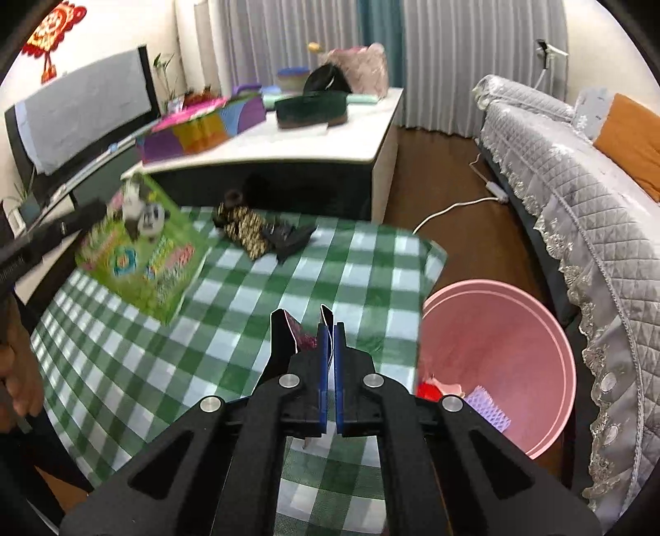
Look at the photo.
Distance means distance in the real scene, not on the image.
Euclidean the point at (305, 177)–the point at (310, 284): 5.8 inches
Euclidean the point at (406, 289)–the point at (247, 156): 11.2 inches
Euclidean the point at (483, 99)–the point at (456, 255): 44.7 inches
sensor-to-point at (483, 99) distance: 40.9 inches
